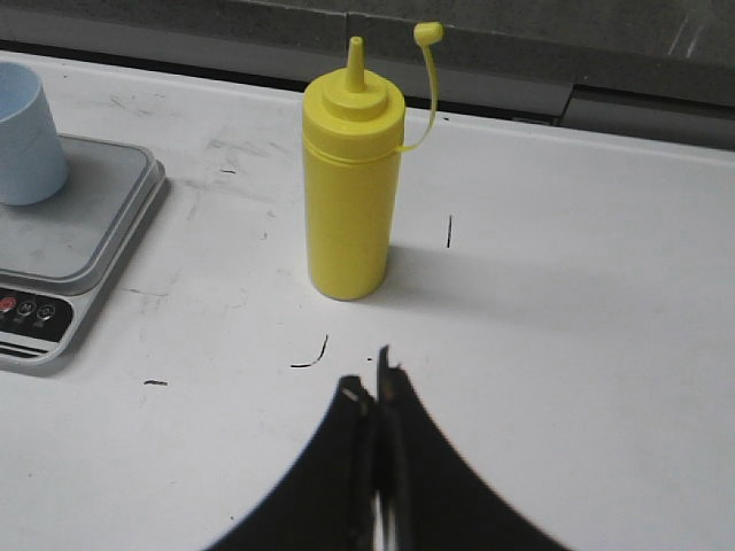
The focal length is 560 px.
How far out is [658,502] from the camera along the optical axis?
35.6 centimetres

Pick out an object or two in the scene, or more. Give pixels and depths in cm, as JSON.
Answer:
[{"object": "little cap", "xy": [426, 33], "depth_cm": 28.2}]

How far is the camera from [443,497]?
0.07 meters

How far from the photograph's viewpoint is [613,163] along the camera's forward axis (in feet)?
1.82

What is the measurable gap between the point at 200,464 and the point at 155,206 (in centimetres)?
23.1

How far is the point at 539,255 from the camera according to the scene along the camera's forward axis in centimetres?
47.9

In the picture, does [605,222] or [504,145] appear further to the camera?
[504,145]

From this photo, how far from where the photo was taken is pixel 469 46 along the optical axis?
0.52 m

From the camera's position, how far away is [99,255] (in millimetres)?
407

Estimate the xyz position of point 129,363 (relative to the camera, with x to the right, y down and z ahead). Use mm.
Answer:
(-164, 70, 397)

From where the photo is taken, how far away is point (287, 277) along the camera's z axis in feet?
1.48

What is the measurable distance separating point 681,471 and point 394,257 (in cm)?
24.9

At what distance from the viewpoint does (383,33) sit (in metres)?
0.53

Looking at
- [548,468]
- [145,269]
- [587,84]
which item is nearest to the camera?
[548,468]

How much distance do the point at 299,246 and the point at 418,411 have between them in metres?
0.39

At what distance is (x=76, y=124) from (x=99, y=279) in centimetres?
21.8

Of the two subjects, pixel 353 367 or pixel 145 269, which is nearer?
pixel 353 367

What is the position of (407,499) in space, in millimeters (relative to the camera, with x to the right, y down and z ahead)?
(5, 29, 70)
